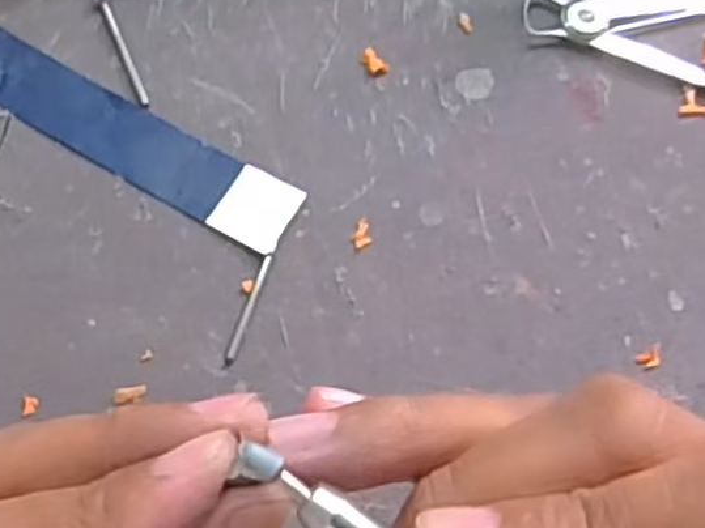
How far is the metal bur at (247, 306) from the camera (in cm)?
23.6
